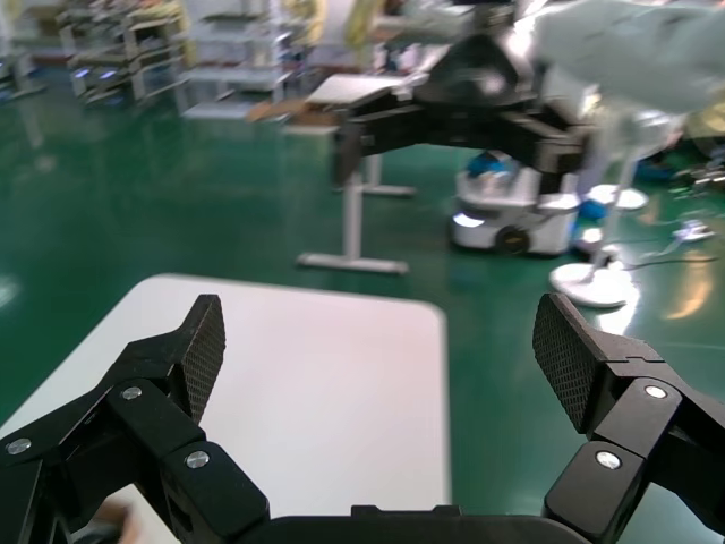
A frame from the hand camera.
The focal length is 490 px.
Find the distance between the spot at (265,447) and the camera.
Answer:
Its depth is about 62.2 cm.
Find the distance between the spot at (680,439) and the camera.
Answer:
Its depth is about 10.1 cm.
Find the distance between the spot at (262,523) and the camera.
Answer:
Its depth is about 7.2 cm.
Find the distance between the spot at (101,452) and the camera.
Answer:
Its depth is about 9.7 cm.
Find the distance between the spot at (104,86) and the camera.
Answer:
Its depth is about 459.8 cm.
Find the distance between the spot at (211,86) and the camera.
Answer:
Its depth is about 445.4 cm.
